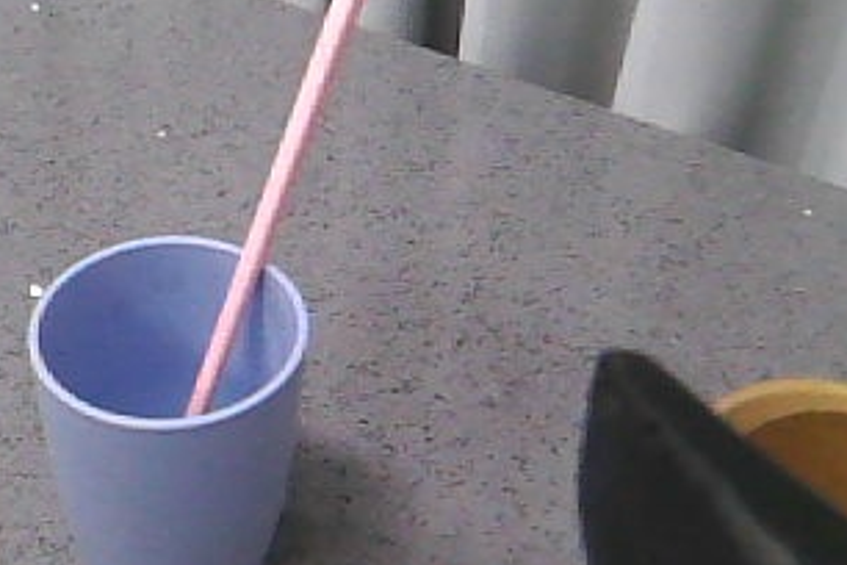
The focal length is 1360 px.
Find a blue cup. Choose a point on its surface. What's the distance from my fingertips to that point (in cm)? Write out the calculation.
Where the fingertips would meet: at (305, 469), depth ≈ 11.7 cm
Blue cup: at (172, 499), depth ≈ 37.1 cm
Ahead = object depth - fingertip depth = 37.1 - 11.7 = 25.4 cm
Right of the fingertips ≈ -2.9 cm
Down from the fingertips ≈ 7.8 cm
Distance = √(ahead² + right² + down²) = √(25.4² + (-2.9)² + 7.8²) = 26.7 cm
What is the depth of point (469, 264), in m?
0.570
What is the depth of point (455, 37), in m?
0.745
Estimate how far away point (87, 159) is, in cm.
62.6
